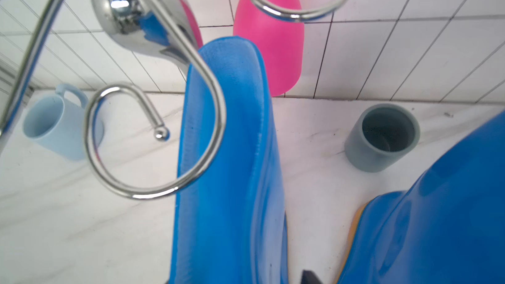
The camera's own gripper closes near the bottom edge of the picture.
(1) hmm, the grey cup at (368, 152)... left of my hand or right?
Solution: right
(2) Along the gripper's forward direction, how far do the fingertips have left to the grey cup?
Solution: ~8.2 in
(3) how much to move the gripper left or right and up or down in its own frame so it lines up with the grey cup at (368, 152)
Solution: 6.8 in to the right, 1.2 in down
